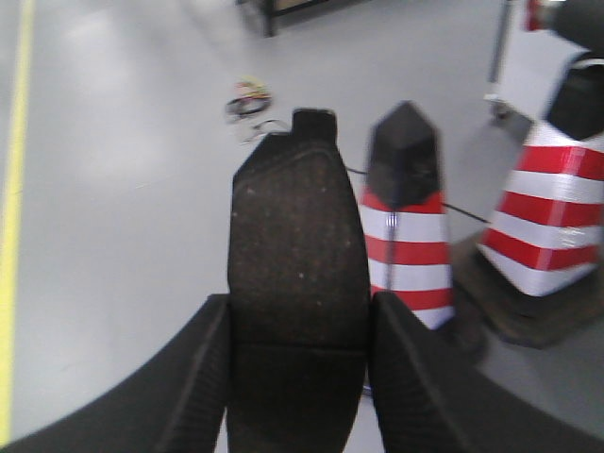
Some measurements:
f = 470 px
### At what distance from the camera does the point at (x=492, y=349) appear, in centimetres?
The camera is 115.0 cm from the point at (x=492, y=349).

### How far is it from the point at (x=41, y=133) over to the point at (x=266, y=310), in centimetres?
They're about 254.8 cm apart.

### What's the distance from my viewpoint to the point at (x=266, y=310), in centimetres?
The camera is 12.0 cm from the point at (x=266, y=310).

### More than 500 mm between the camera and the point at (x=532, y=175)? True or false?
True.

